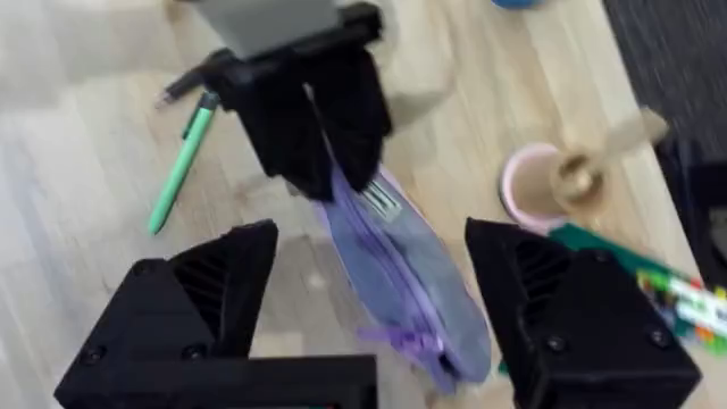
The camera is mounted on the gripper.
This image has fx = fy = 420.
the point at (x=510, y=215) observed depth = 39.7 cm
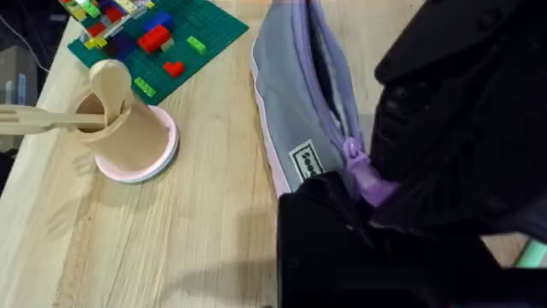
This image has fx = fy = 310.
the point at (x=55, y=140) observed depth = 32.5 cm
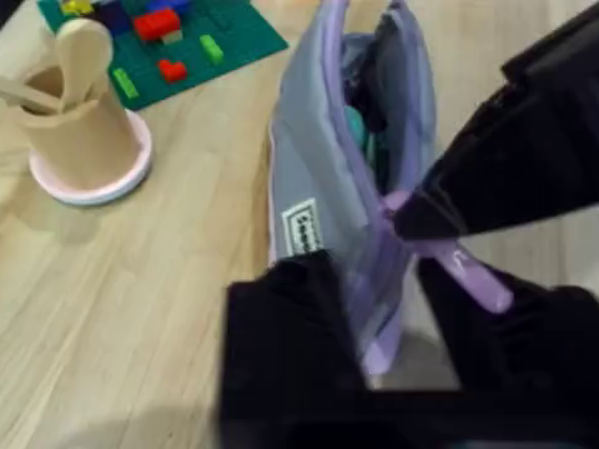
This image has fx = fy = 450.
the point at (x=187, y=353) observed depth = 25.0 cm
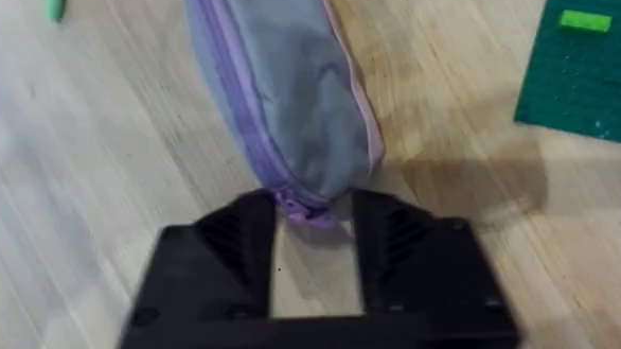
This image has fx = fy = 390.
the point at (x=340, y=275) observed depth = 26.8 cm
